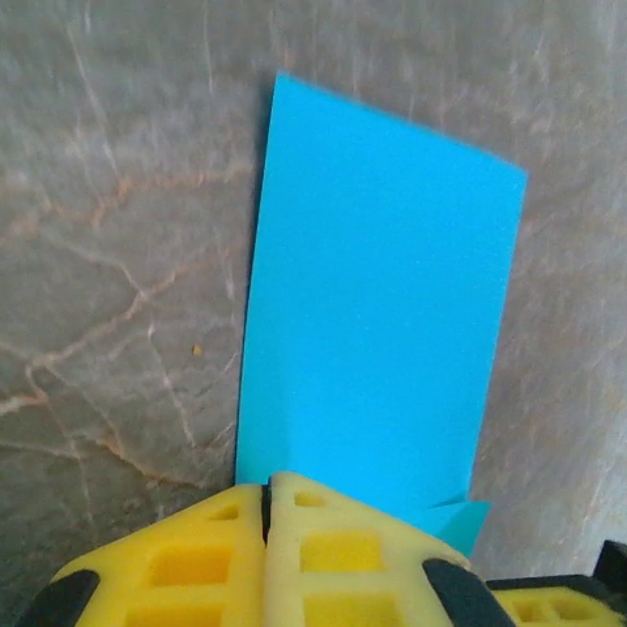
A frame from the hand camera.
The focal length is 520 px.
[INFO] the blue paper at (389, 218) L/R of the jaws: right
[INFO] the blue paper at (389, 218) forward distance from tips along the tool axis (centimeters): 4.2
